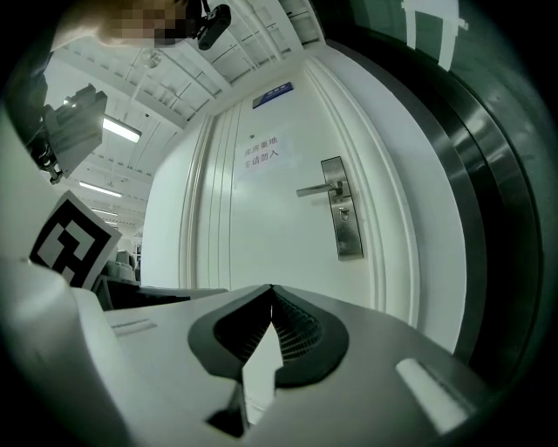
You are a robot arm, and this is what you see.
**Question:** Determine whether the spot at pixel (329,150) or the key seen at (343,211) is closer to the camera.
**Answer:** the key seen at (343,211)

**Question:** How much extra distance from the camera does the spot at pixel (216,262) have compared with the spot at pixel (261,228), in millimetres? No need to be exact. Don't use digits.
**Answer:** eighty-four millimetres

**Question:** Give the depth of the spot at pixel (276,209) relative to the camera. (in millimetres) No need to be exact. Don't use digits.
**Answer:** four hundred ninety-three millimetres

